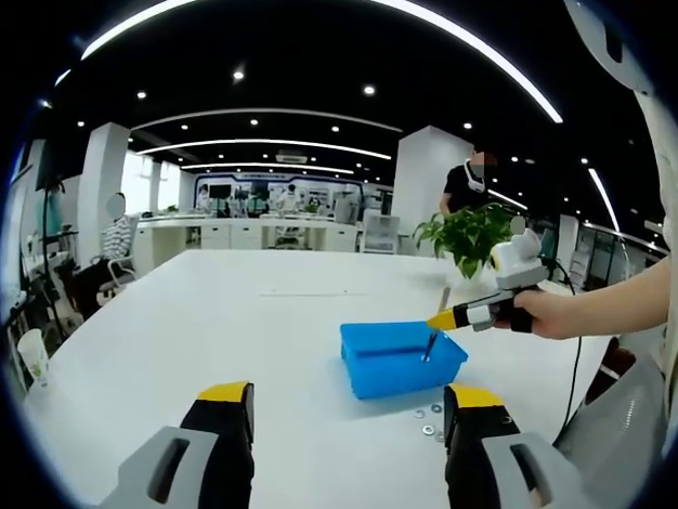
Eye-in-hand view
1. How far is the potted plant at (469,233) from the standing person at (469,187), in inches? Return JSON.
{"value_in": 40.6}
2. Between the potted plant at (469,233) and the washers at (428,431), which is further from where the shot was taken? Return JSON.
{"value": "potted plant"}
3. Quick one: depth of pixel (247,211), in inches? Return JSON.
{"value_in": 201.9}
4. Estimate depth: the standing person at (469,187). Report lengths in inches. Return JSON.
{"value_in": 56.5}
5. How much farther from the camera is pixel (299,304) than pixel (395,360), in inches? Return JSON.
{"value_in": 7.4}
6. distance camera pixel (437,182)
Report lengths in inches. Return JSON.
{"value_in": 115.9}
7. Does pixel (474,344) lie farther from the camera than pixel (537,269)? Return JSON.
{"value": true}
